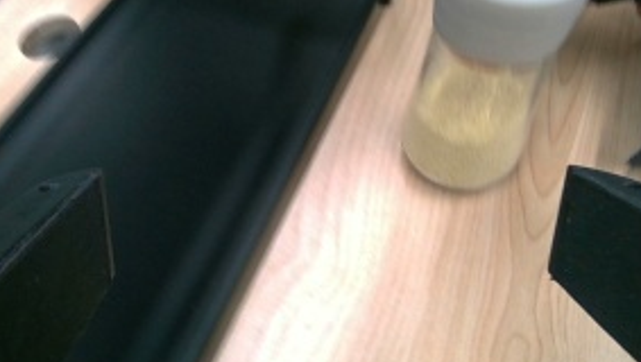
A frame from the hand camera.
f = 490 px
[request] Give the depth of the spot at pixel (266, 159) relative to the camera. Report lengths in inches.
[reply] 13.2
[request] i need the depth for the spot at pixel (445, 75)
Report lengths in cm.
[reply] 27.7
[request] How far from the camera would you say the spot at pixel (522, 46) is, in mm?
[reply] 244
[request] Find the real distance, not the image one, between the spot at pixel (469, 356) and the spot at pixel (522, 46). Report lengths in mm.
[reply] 161
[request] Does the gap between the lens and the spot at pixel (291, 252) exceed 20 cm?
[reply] Yes.
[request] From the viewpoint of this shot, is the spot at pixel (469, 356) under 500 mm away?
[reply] Yes.
